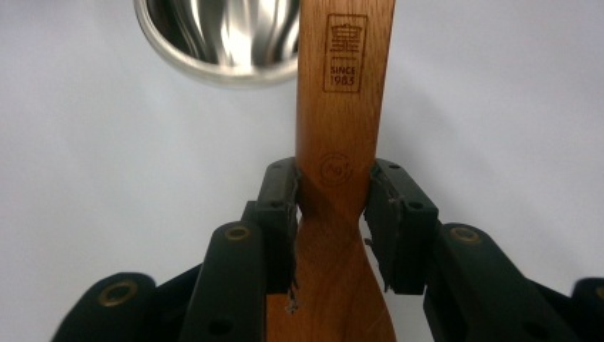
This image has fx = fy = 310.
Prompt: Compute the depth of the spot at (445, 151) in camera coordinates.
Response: From the viewpoint of this photo, the spot at (445, 151) is 19.5 cm away.

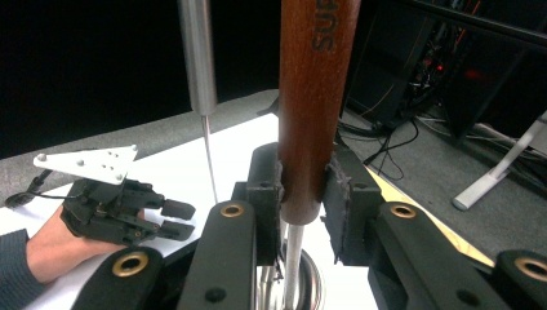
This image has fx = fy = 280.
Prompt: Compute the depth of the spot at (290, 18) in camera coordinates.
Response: From the viewpoint of this photo, the spot at (290, 18) is 6.5 cm away.

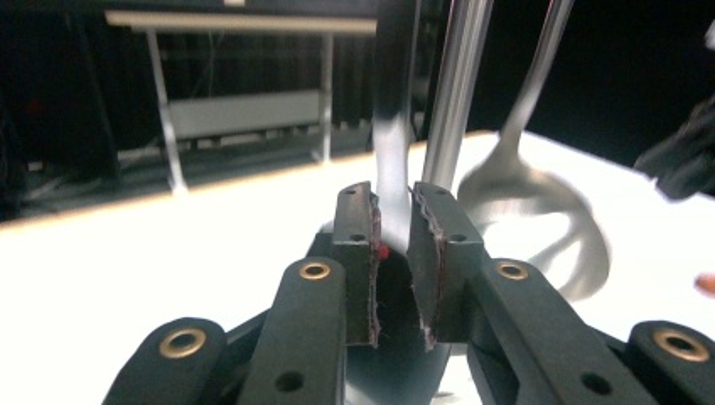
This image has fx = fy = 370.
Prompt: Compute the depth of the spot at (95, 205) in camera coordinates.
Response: From the viewpoint of this photo, the spot at (95, 205) is 151.5 cm away.

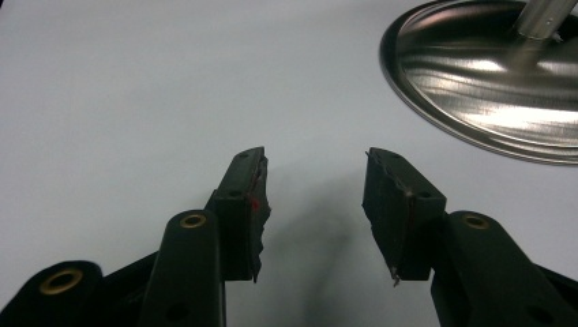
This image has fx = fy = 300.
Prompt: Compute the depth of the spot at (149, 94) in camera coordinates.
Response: From the viewpoint of this photo, the spot at (149, 94) is 17.3 cm away.

